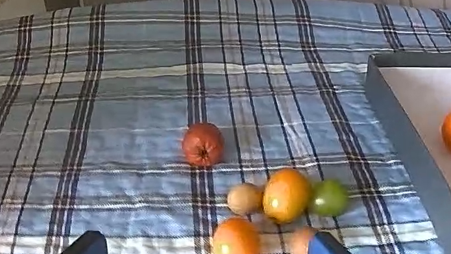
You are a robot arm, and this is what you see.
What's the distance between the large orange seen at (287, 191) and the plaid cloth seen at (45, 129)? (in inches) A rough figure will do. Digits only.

9

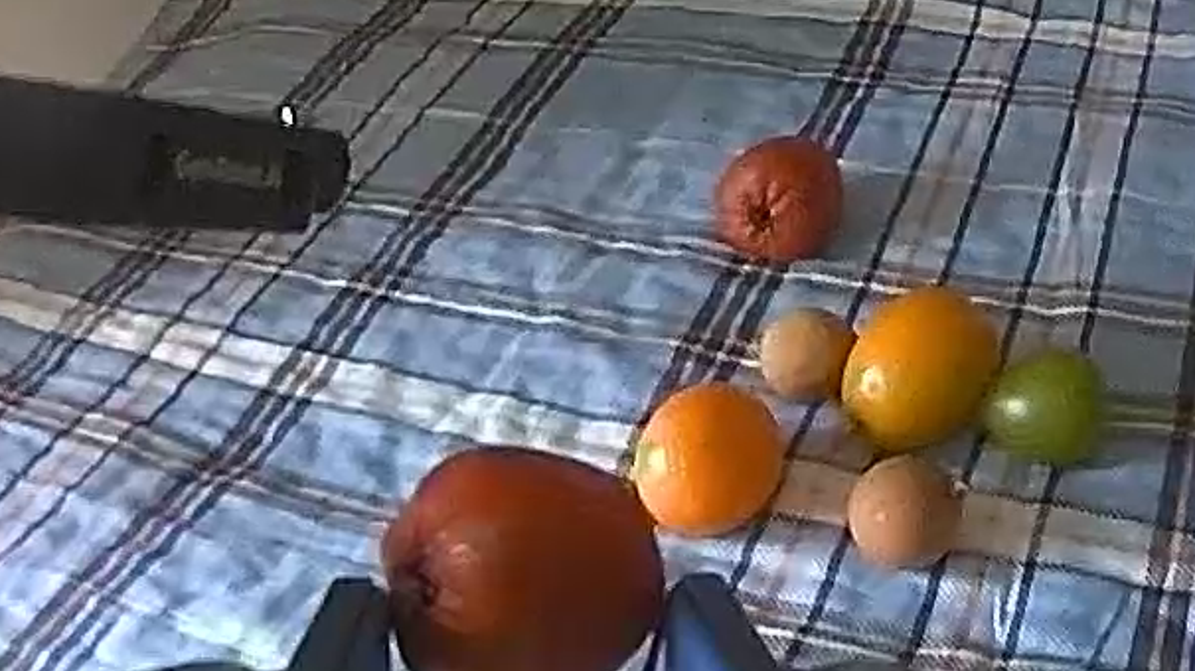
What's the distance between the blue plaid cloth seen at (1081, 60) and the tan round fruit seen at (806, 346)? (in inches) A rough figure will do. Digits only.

7

